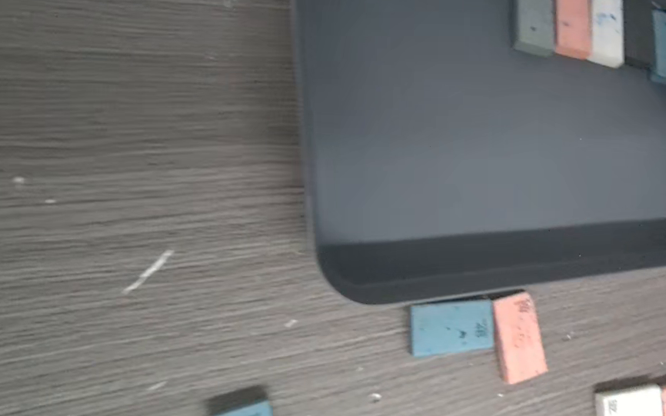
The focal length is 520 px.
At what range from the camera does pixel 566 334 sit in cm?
27.9

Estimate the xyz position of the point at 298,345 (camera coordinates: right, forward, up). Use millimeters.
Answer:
(-13, 260, -62)

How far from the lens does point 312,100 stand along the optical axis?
0.277 meters

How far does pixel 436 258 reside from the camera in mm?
273

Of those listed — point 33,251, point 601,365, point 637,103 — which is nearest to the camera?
point 33,251

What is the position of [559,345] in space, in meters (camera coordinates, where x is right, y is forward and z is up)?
(0.131, 0.278, -0.076)

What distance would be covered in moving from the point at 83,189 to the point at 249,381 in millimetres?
102

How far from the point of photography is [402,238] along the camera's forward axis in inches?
10.73

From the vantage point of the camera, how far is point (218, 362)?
0.255 metres

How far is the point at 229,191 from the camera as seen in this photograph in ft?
0.878

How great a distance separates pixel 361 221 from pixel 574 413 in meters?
0.163

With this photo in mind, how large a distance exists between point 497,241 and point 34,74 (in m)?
0.219

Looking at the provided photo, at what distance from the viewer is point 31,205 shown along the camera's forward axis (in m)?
0.257

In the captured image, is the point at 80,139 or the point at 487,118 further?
the point at 487,118

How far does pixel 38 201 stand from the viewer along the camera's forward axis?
0.258 meters

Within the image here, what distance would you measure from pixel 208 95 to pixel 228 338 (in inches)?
4.17

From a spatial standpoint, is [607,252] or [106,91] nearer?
[106,91]

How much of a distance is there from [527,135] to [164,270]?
0.198m

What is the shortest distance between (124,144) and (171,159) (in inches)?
0.72

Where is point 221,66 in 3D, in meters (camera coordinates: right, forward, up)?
(-0.047, 0.277, 0.062)

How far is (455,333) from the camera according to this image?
0.261 m

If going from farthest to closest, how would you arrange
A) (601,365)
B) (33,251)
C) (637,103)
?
(637,103)
(601,365)
(33,251)

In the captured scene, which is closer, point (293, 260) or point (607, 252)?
point (293, 260)
